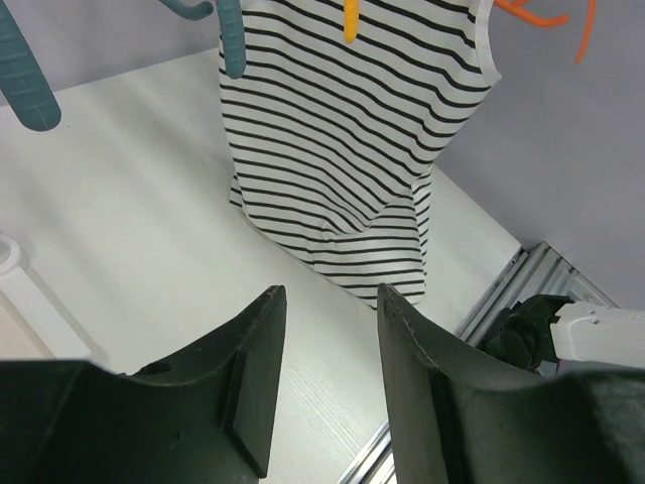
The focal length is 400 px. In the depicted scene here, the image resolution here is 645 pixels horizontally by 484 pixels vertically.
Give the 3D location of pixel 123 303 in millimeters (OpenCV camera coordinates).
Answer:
(-256, 76, 490)

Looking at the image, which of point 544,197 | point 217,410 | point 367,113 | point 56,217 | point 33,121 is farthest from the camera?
point 544,197

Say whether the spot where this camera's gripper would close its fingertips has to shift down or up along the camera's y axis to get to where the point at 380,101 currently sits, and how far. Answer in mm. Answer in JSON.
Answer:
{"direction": "up", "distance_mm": 172}

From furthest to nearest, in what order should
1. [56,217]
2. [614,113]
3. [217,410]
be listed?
[614,113]
[56,217]
[217,410]

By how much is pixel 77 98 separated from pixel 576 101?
799 mm

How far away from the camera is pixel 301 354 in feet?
1.73

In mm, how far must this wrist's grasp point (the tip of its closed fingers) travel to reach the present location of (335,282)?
450

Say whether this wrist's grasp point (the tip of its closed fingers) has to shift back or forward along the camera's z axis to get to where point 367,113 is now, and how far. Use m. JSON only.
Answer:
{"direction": "forward", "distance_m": 0.291}

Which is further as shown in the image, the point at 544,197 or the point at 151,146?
the point at 544,197

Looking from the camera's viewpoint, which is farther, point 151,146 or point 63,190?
point 151,146

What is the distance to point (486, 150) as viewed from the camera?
2.485 ft

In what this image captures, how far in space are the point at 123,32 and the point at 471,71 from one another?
1.905 ft

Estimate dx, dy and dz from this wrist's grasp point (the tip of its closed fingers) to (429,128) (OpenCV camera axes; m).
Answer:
(0.106, -0.138, 0.261)

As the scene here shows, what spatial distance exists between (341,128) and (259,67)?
12.7 cm

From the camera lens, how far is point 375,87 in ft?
1.38

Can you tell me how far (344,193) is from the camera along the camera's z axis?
1.733ft

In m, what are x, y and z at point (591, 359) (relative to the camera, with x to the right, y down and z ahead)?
(0.308, 0.137, 0.455)

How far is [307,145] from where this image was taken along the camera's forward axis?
0.51m

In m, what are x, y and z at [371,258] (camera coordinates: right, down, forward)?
(0.064, 0.023, 0.579)

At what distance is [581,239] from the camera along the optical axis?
0.73m

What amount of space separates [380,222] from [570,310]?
0.27 metres

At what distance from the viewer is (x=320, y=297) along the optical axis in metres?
0.58

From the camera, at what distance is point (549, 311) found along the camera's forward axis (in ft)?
1.64

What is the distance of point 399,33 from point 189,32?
0.52 m

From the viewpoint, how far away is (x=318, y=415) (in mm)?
492

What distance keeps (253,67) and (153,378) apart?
48.4cm
